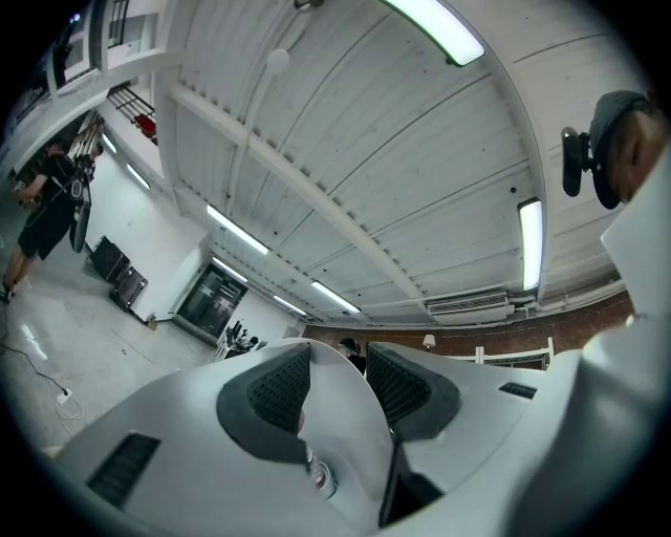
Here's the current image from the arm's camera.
Q: If I drew a straight line from point <442, 244> to point <419, 207>, how long would it be? Give it in metres. No need to be exact. Just the number.
A: 0.6
Q: How far does point <386, 291> lie from the point of view of this shot? Give it in metres. No need to be exact. Just the number.
A: 2.9
Q: Ranking point <389, 157> and point <382, 267> by distance from the camera, which comes out farther?
A: point <382, 267>
Q: How far away from the viewer does point <419, 207> sit? Give it in metres. No need to be exact. Just the number.
A: 1.4
